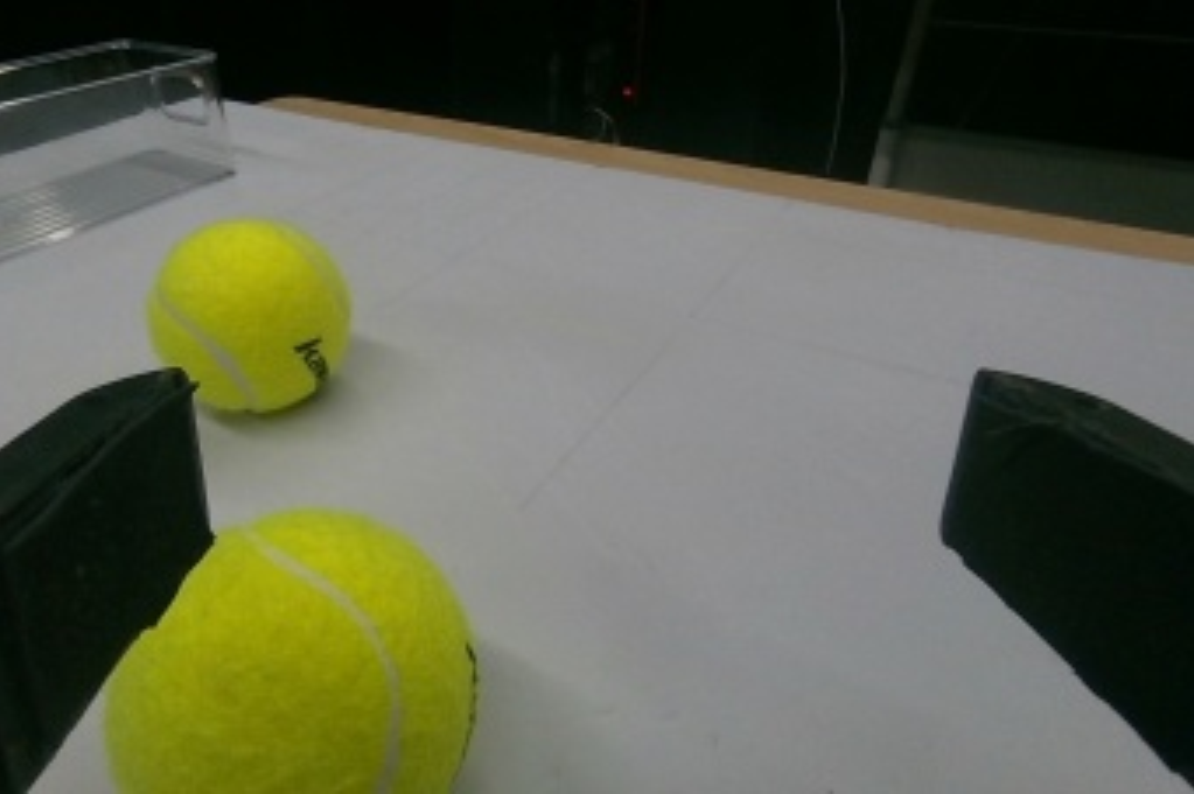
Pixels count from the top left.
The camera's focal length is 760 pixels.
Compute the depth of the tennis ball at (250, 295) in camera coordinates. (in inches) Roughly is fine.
Roughly 9 in from the viewpoint.
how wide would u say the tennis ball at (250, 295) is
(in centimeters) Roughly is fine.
Around 6 cm across.
